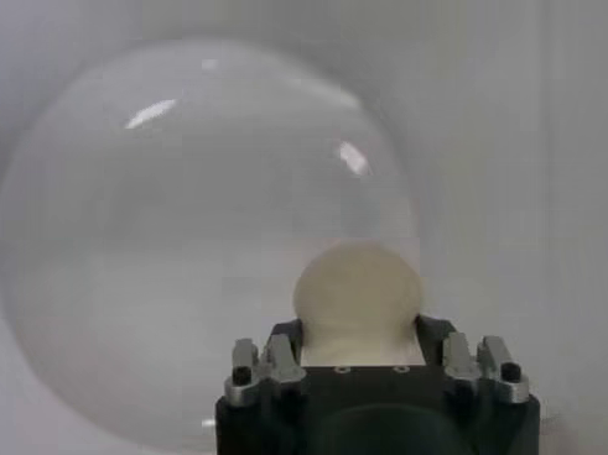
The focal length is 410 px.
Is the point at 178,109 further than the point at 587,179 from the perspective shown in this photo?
No

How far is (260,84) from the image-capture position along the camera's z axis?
32.8cm

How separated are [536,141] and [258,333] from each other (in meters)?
0.339

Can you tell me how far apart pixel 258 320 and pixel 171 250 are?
0.086 metres

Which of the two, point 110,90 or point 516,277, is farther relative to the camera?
point 516,277

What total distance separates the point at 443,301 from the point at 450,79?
0.213 metres

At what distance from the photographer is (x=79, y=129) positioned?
29.7 cm

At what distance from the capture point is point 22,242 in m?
0.289

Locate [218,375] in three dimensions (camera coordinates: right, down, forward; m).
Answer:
(-0.066, 0.115, 0.323)

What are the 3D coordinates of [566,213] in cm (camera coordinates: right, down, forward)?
(28.1, -1.5, 41.0)

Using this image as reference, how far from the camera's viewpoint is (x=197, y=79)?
0.315m

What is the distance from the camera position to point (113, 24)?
0.309 m

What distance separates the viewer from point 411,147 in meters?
0.370

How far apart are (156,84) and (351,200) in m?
0.174

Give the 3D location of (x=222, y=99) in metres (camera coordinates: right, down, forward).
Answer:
(-0.062, -0.098, 0.321)

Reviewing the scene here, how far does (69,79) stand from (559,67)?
451 millimetres

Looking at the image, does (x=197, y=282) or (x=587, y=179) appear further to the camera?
(x=587, y=179)

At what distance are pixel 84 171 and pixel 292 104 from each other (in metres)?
0.160

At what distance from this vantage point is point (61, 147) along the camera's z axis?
0.966ft

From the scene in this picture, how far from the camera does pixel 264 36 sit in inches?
13.20

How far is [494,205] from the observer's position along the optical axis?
0.396 m
